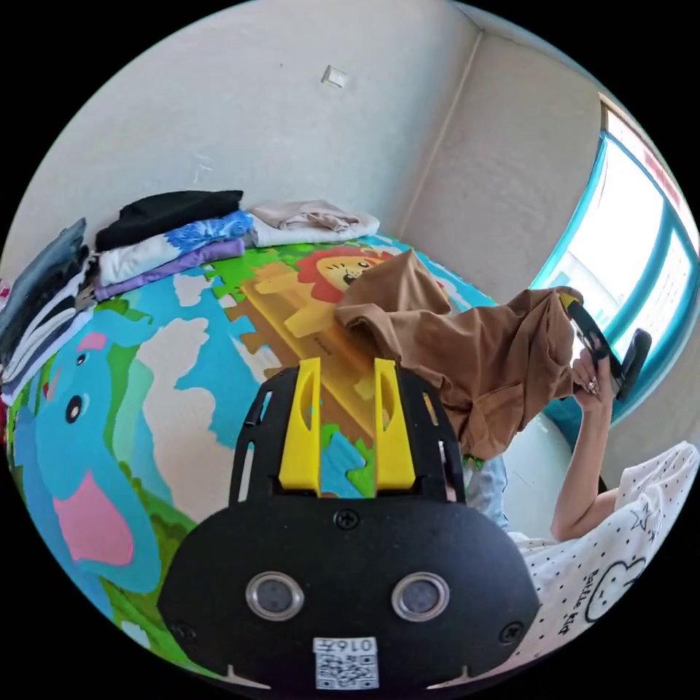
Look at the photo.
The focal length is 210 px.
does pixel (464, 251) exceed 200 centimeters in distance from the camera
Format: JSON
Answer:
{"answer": false}
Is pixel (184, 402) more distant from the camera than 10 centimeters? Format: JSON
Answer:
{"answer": true}
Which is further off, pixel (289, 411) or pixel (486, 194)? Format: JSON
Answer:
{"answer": "pixel (486, 194)"}
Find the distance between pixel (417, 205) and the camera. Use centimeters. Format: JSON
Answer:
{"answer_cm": 139.9}
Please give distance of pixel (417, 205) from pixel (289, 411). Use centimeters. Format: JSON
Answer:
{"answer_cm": 192.2}
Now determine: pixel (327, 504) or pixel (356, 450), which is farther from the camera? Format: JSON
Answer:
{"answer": "pixel (356, 450)"}
